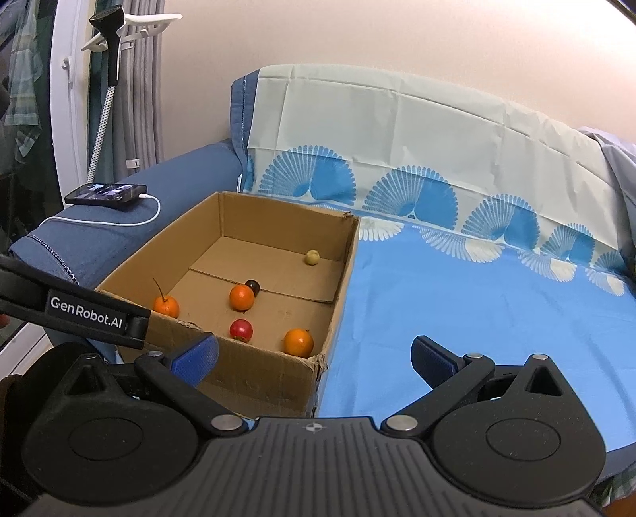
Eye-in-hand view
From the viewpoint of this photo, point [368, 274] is 59.4 centimetres away.
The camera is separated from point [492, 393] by 7.8 centimetres.
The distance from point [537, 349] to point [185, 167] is 83.2 centimetres.
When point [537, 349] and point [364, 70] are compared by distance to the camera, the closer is point [537, 349].
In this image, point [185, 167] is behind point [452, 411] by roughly 55.3 centimetres.
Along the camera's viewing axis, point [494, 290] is 57.4 centimetres out.
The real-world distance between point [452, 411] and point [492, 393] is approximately 2.9 centimetres.
